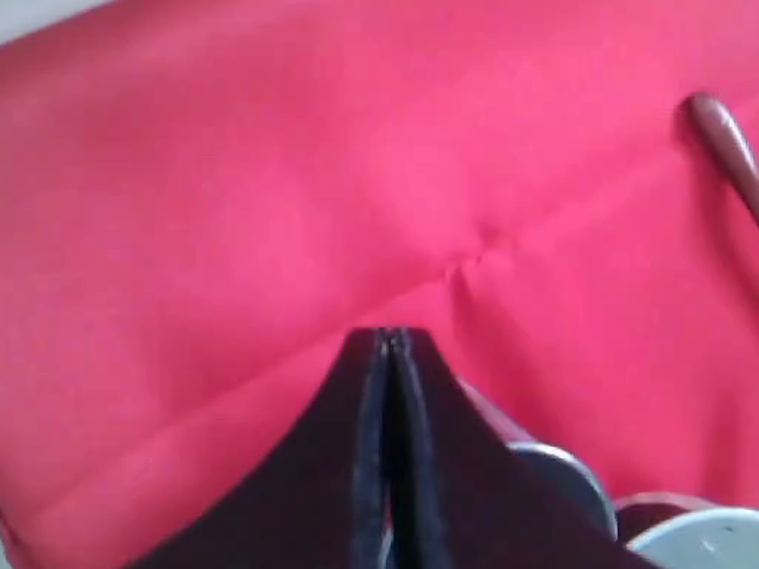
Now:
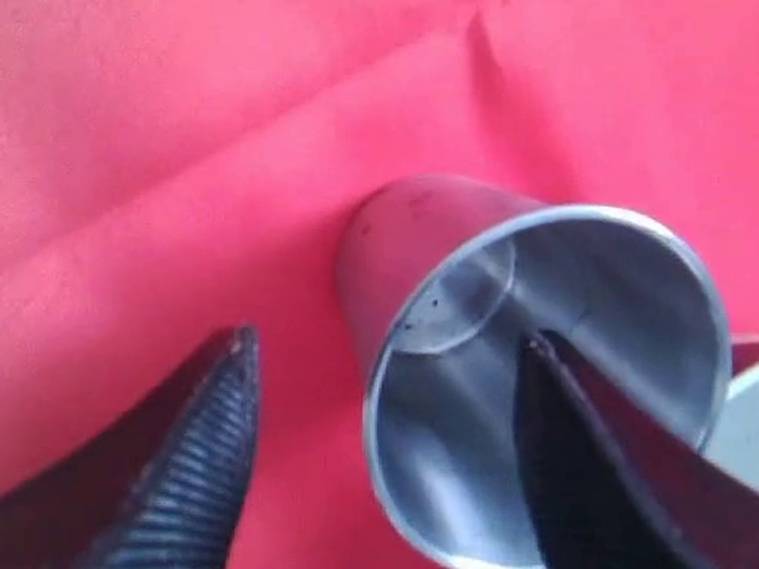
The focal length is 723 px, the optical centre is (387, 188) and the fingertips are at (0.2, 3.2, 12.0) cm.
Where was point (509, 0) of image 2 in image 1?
[481, 260]
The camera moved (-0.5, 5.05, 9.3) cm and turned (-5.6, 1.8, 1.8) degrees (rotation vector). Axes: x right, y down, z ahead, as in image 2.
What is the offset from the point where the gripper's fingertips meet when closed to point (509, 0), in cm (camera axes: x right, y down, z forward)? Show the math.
In image 1: (481, 260)
Lens distortion: small
Corrected for the turn = (481, 260) rotated by (5.6, -1.8, -1.8) degrees = (459, 186)
Disparity in y = 186 − 0 = 186 px
Pixels from centre = 186 − 188 = -2 px
Depth = (focal length × move down − pixels from centre × move ahead) / disparity = (723 × 5.05 − (-2) × 9.3) / 186 = (3651.15 − (-18.6)) / 186 = 3669.75 / 186 = 19.7 cm
Right of the camera = (x − centre x) × depth / focal length = (509 − 387) × 19.7 / 723 = 3.3 cm
Down from the camera = (y − centre y) × depth / focal length = (0 − 188) × 19.7 / 723 = -5.1 cm
Offset = (right, down, depth) − fingertips = (3.3, -5.1, 19.7) − (0.2, 3.2, 12.0) = (3.1, -8.3, 7.7) cm
If I closed now, would that point be between the fingertips? no
